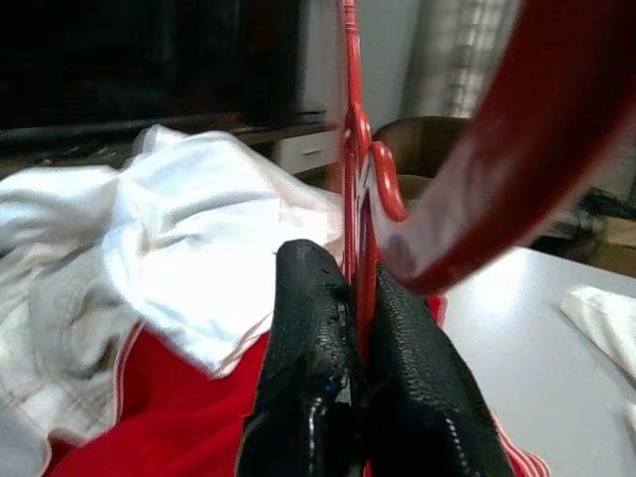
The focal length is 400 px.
Which of the spot at (196,202) or the spot at (573,24) is the shorter distance from the camera?
the spot at (573,24)

I'd like the distance from the camera to the spot at (132,274).
270 millimeters

The spot at (226,310) or the spot at (13,340): which one is farther away from the camera?
the spot at (13,340)

The spot at (407,355) — depth?
62 millimeters

